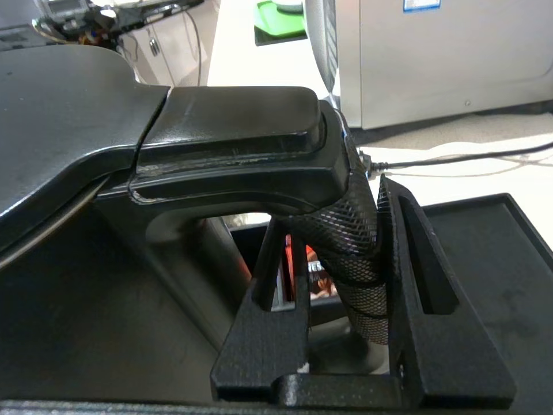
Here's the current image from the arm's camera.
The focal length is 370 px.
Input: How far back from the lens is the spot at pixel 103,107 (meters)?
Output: Its depth is about 0.109 m.
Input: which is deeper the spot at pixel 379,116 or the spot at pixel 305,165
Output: The spot at pixel 379,116 is further away.
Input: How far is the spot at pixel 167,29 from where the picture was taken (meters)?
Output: About 1.413 m from the camera.
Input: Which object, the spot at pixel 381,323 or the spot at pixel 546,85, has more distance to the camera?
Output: The spot at pixel 546,85, by depth.
